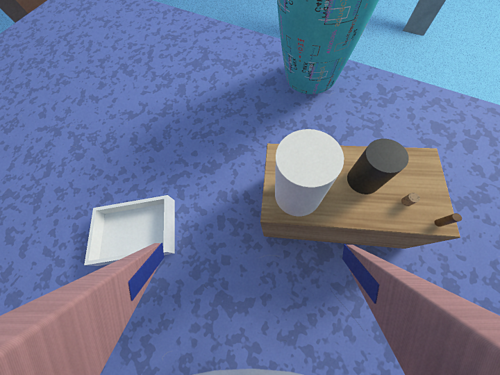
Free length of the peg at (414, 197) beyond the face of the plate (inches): 0.3
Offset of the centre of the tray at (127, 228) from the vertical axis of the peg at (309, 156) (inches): 5.6
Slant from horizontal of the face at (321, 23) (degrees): 84
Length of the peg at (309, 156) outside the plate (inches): 1.9
